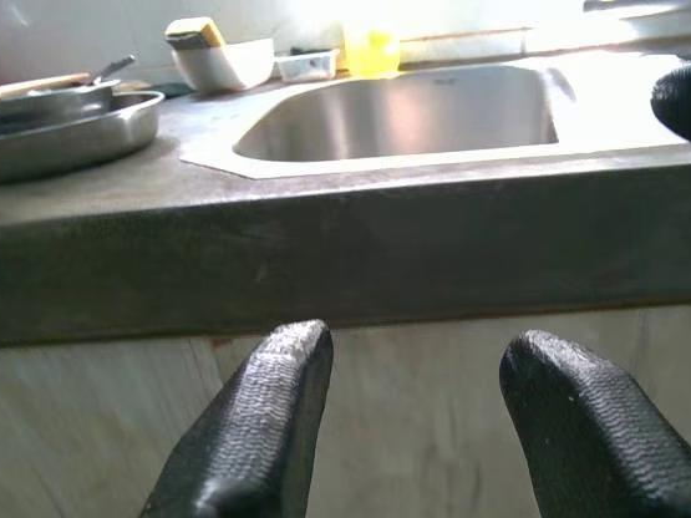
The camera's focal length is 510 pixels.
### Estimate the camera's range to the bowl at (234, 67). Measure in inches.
24.8 inches.

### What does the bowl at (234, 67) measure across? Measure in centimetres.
5.1 centimetres.

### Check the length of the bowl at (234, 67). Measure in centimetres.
11.8 centimetres.

